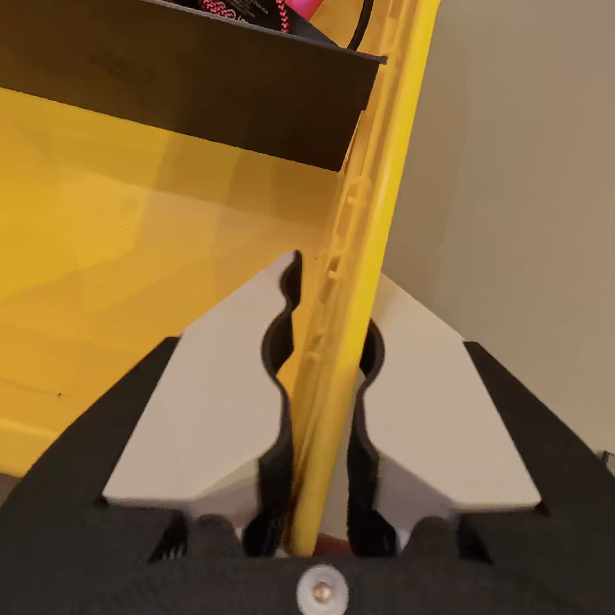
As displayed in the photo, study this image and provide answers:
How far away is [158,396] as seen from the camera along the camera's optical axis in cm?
8.1

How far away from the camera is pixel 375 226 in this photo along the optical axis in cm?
10.0

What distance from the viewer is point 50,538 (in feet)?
0.198

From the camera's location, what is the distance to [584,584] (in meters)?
0.054

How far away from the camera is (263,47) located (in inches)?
5.39

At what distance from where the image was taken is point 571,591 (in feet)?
0.175

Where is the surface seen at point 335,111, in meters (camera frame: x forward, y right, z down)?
(0.159, 0.011, -0.074)

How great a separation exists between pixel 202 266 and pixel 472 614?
168 millimetres

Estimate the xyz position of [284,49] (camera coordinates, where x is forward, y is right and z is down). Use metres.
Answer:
(0.135, -0.007, -0.082)

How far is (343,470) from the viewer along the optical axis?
0.183 m

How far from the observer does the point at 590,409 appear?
0.621 ft

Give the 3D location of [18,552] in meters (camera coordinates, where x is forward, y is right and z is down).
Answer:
(0.059, -0.038, 0.032)

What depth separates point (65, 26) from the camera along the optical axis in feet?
0.495
